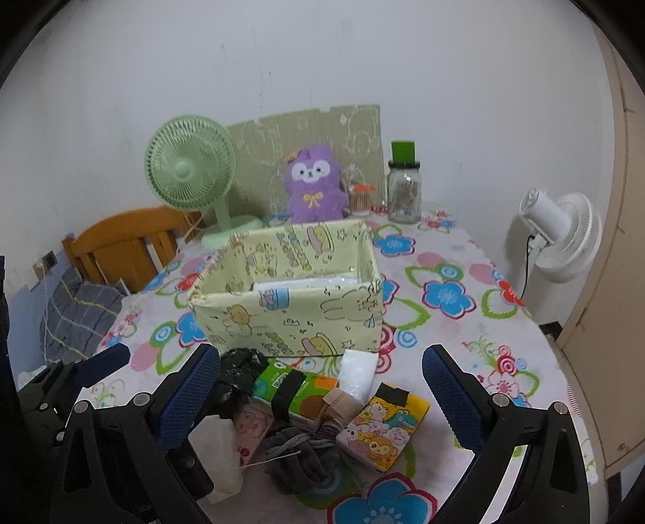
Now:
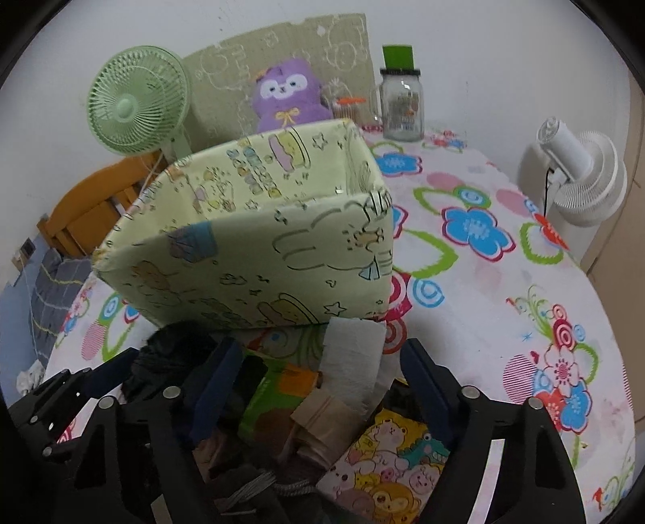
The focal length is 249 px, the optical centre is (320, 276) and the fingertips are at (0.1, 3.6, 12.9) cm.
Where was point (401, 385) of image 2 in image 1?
[386, 386]
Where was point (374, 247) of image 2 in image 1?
[372, 309]
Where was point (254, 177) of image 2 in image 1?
[294, 254]
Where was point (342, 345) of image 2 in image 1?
[352, 365]
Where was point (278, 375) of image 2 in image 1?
[314, 379]
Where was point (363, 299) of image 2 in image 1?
[364, 339]
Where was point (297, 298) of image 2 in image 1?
[327, 336]
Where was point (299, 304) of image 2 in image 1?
[328, 340]
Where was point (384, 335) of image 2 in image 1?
[377, 362]
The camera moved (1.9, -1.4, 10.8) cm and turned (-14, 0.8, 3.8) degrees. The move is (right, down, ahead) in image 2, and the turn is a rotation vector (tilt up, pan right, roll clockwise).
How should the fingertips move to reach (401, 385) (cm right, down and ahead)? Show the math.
In image 1: (386, 386)
Lens distortion: large, but it has little effect on this depth
Corrected for the turn = (386, 386) rotated by (14, -0.8, -3.8) degrees = (383, 315)
Disparity in y = 315 - 385 = -70 px
Pixels from centre = 315 - 276 = 39 px
Depth = (focal length × move down - pixels from centre × move ahead) / disparity = (249 × (-1.4) - 39 × 10.8) / (-70) = (-348.6 - 421.2) / (-70) = -769.8 / (-70) = 11.0 cm
Right of the camera ≈ 4.0 cm
Down from the camera ≈ 5.4 cm
Offset = (right, down, depth) - fingertips = (4.0, 5.4, 11.0) - (0.1, 3.6, 12.9) = (3.9, 1.8, -1.9) cm
Between the fingers? maybe
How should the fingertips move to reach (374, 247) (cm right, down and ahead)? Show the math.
In image 1: (372, 309)
Lens distortion: small
Corrected for the turn = (372, 309) rotated by (14, -0.8, -3.8) degrees = (368, 244)
Disparity in x = 368 - 374 = -6 px, too small to triangulate
Estimated depth ≈ 11.6 cm
Right of the camera = (x - centre x) × depth / focal length = (374 - 320) × 11.6 / 249 = 2.5 cm
Down from the camera = (y - centre y) × depth / focal length = (247 - 276) × 11.6 / 249 = -1.4 cm
Offset = (right, down, depth) - fingertips = (2.5, -1.4, 11.6) - (0.1, 3.6, 12.9) = (2.4, -5.0, -1.3) cm
Between the fingers? no
